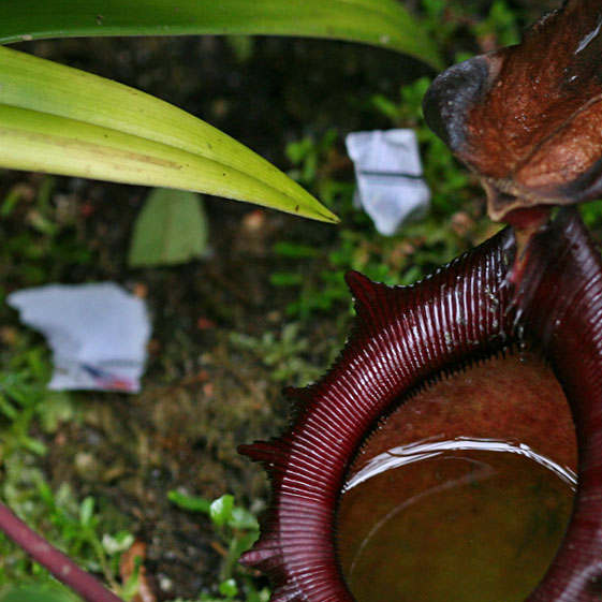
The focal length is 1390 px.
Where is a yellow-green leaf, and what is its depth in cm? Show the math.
Position in the image: (127, 140)
Edge pixels: (1, 94), (333, 217)
Size in the image = sqrt((333 - 1)^2 + (217 - 94)^2) = 354 px
Physical size ≈ 7.3 cm
Depth = focal length * physical size / size in the image = 1390 * 7.3 / 354 = 28.7 cm
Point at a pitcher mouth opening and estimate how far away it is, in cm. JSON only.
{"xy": [434, 352], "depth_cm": 28.8}
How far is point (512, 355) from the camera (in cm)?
29.2
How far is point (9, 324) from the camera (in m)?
0.39
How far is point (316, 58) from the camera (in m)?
0.39
